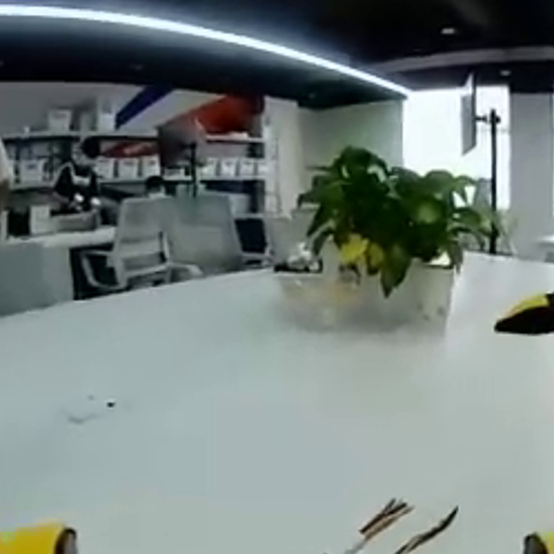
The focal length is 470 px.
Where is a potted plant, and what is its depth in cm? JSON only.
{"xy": [399, 223], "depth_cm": 80.7}
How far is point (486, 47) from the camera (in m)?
4.52
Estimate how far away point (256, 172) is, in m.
6.35
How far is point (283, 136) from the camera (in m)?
6.66
